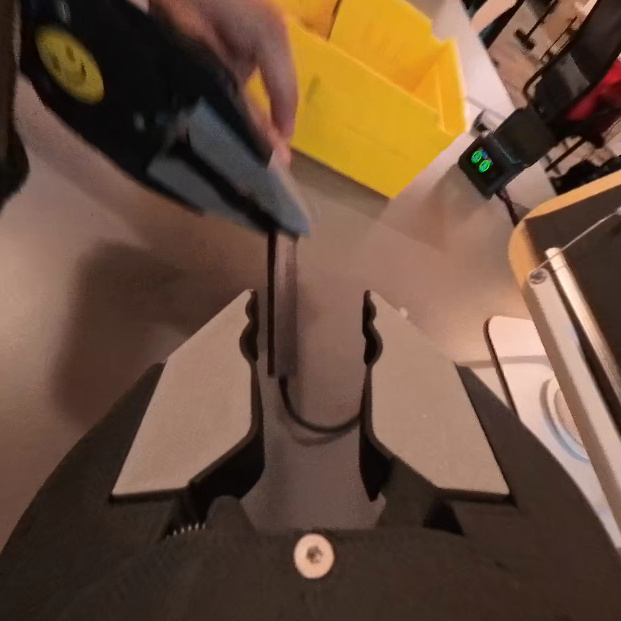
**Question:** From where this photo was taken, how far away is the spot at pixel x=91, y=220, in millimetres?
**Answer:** 236 millimetres

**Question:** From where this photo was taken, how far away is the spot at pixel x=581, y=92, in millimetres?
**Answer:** 1985 millimetres

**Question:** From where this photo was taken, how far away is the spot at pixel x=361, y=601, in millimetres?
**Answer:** 43 millimetres

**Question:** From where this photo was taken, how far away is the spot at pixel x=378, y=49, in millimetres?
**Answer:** 442 millimetres

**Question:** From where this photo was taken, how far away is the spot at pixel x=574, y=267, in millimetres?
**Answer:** 271 millimetres

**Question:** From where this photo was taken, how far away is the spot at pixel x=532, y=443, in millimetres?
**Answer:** 70 millimetres

